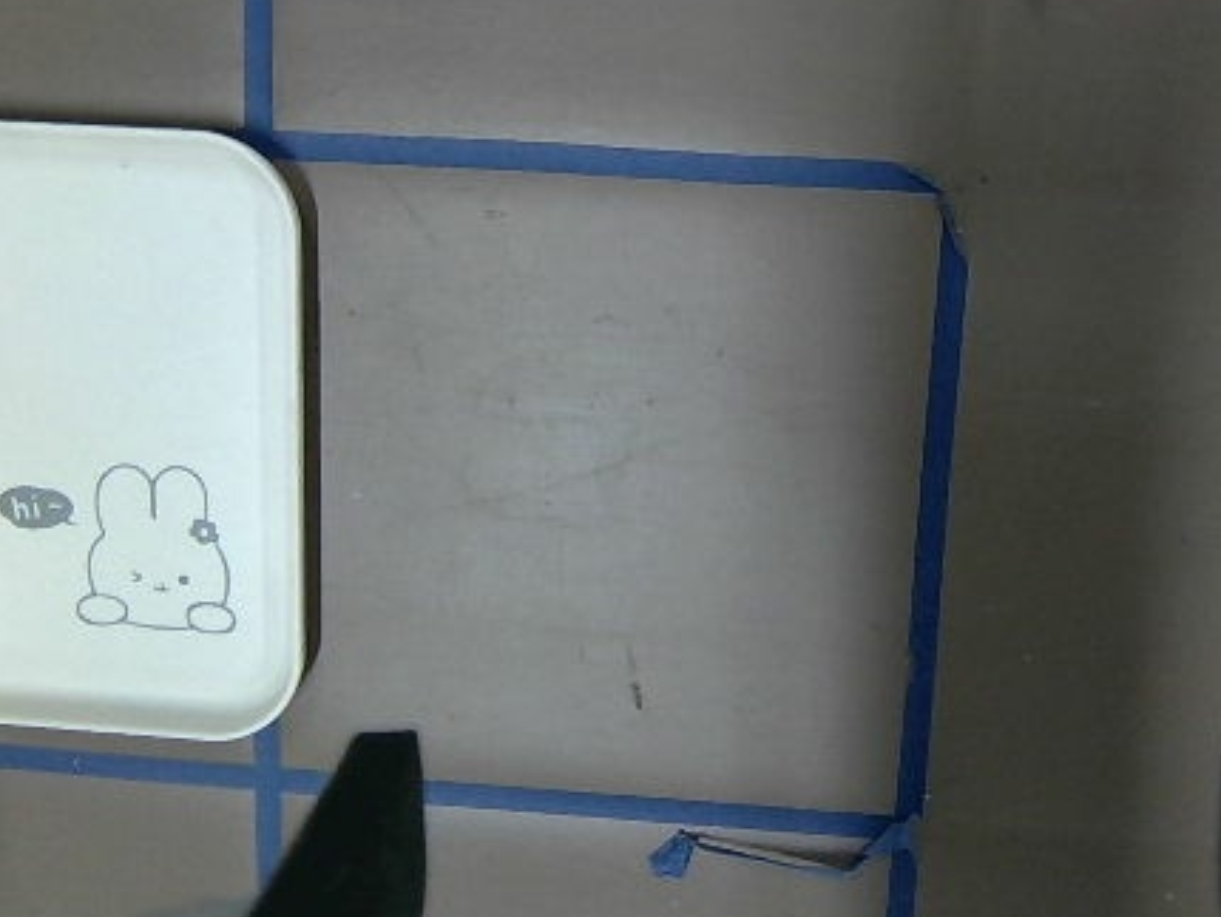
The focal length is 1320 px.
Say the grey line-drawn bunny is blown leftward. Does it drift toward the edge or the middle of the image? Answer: The edge
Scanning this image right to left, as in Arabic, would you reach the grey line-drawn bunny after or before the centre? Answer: After
